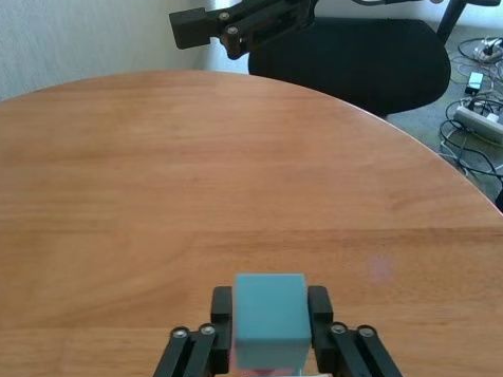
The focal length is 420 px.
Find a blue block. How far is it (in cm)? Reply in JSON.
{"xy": [271, 316], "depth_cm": 16.0}
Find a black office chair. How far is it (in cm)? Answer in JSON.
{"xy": [355, 53], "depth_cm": 104.9}
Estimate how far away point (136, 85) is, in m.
0.454
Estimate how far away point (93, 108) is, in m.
0.427
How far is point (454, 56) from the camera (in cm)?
175.8
